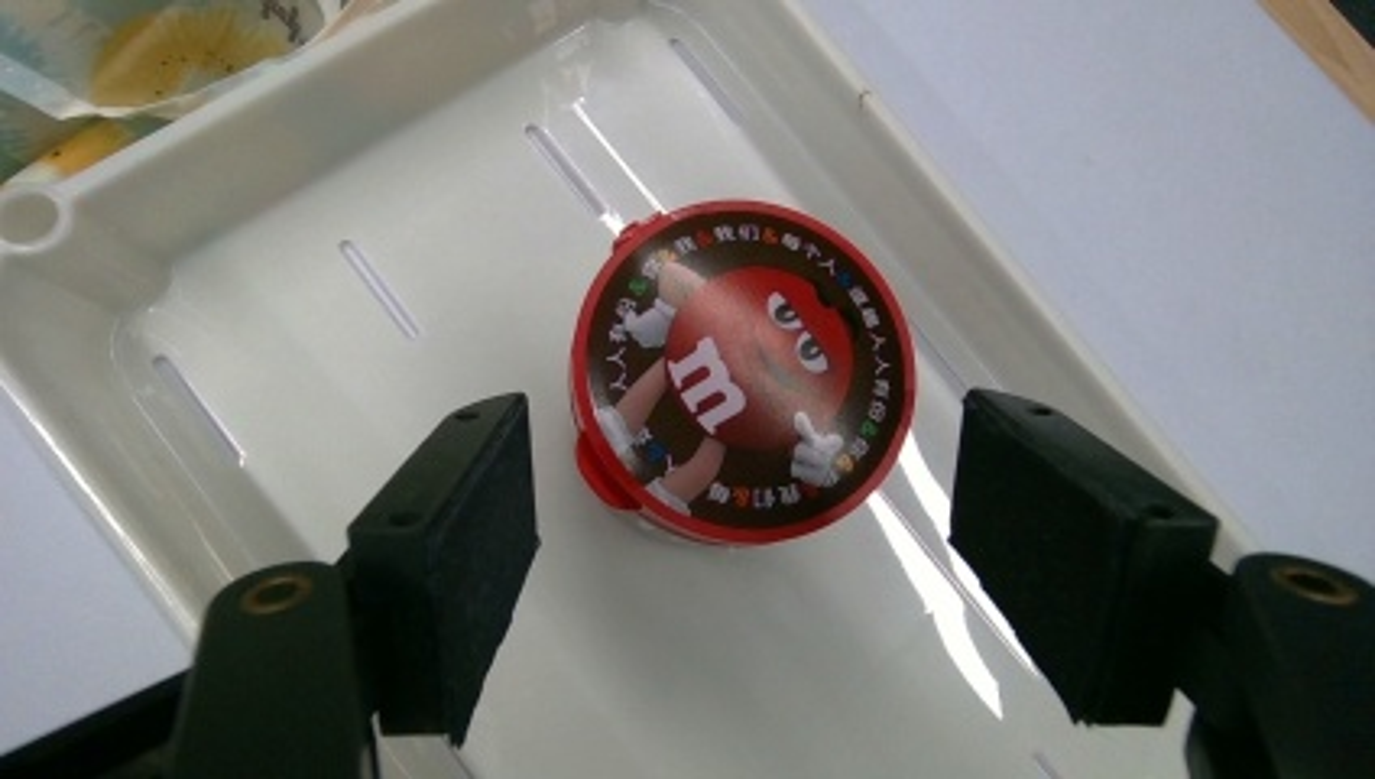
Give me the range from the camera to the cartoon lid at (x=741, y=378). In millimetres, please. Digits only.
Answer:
126
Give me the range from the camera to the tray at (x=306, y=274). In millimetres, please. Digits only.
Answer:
195
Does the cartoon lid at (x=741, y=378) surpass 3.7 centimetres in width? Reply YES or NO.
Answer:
YES
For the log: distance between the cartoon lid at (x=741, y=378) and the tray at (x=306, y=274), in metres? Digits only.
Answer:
0.138
